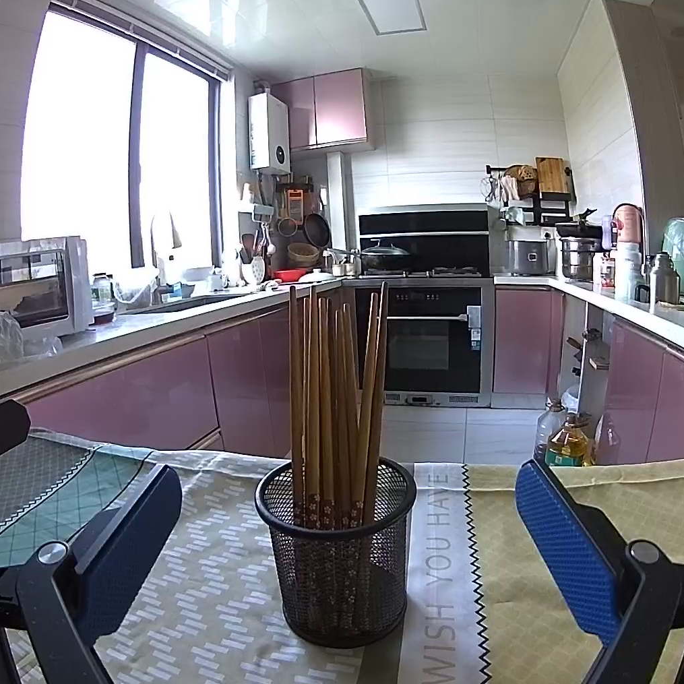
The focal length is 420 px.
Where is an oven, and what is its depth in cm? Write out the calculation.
Position in the image: (439, 346)
Endpoints: (438, 405), (439, 278)
Size in pixels = √((439 - 438)² + (405 - 278)²) = 127 px
Actual size ≈ 77.2 cm
Distance = focal length × actual size / size in pixels = 420 × 77.2 / 127 = 255.3 cm
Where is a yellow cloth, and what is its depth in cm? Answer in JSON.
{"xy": [532, 629], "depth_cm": 19.7}
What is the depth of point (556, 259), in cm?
229.9
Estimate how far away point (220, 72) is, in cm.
205.4
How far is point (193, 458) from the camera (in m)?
0.427
